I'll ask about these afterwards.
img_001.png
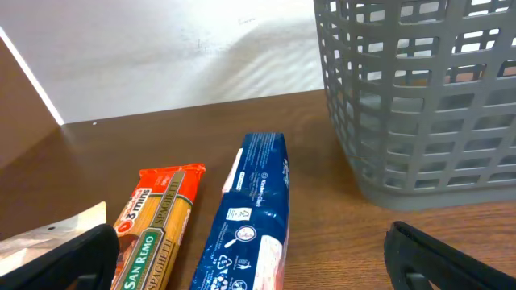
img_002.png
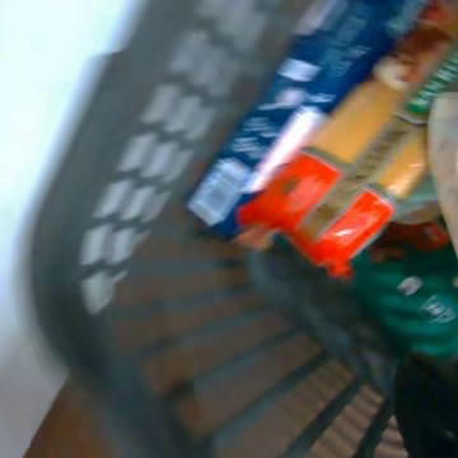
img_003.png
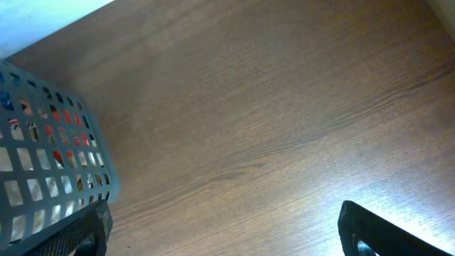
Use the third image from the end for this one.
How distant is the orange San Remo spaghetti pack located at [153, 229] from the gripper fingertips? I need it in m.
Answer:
0.232 metres
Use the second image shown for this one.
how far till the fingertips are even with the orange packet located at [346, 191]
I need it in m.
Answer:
0.183 metres
